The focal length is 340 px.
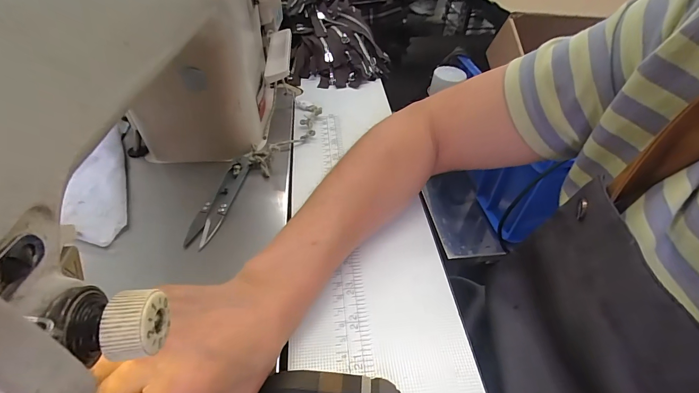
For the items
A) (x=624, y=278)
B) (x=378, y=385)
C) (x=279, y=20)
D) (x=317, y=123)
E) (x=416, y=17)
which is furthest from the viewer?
(x=416, y=17)

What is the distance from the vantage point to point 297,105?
1.361 feet

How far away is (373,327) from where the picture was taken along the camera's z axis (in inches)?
9.08

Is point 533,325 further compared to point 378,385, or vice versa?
point 533,325

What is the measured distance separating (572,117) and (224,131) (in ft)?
0.924

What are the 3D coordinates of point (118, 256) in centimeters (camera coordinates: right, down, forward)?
(-18.0, 4.6, 26.4)

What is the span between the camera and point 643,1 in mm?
204

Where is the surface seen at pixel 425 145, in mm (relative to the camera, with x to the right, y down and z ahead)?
(64, -42, 283)

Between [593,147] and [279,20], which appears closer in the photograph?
[593,147]

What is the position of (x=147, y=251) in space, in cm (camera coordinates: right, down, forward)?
(-15.8, 4.3, 26.6)

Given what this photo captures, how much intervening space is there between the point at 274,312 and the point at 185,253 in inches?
4.52

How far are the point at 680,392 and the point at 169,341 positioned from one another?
22.3 cm

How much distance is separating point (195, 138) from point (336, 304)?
0.204 metres

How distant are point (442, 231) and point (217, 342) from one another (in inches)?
20.22

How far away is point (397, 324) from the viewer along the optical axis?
0.233m

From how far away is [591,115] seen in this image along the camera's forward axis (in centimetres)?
21.9

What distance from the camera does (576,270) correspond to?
0.687ft

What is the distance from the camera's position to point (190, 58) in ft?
0.874

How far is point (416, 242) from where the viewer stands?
28.2cm

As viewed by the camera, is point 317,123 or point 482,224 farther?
point 482,224

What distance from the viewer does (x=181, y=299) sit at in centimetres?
17.7

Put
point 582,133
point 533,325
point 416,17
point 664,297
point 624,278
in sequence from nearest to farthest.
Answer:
point 664,297, point 624,278, point 582,133, point 533,325, point 416,17

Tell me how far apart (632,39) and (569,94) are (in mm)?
41
